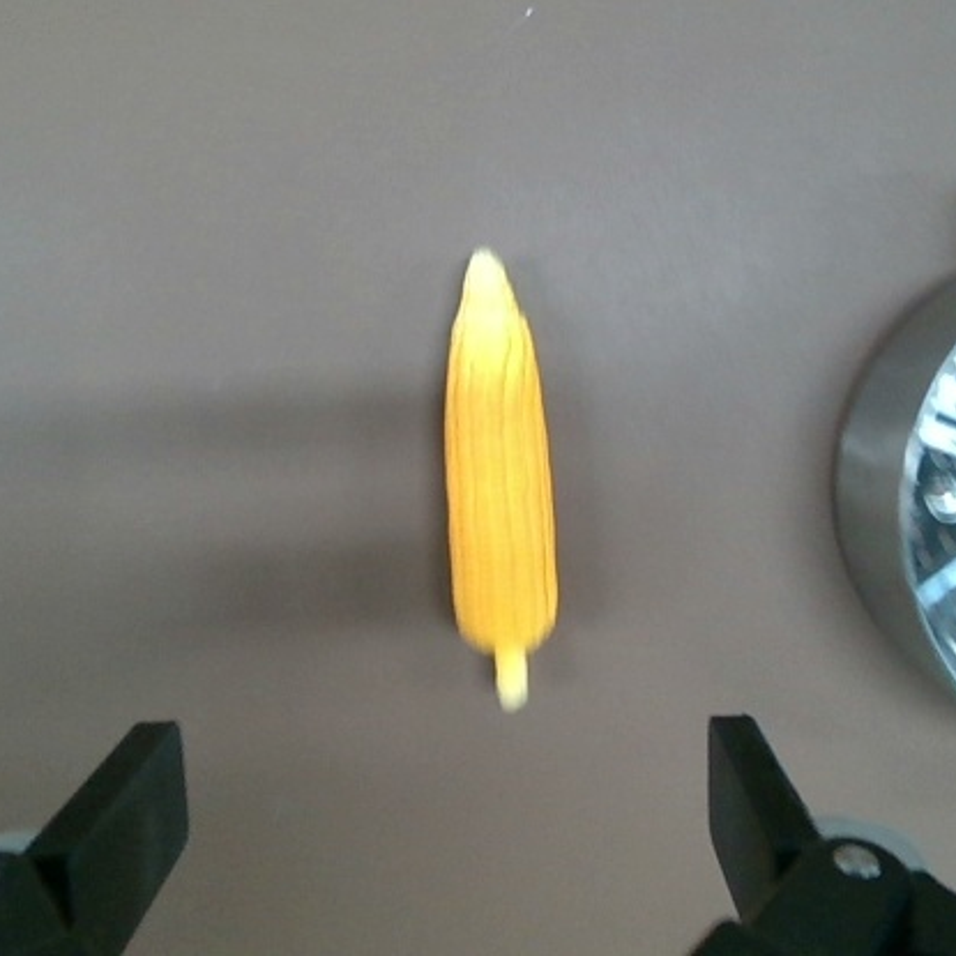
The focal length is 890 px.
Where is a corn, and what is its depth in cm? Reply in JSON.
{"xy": [498, 482], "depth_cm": 39.3}
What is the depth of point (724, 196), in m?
0.418
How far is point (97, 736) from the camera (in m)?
0.442
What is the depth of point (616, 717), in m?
0.440
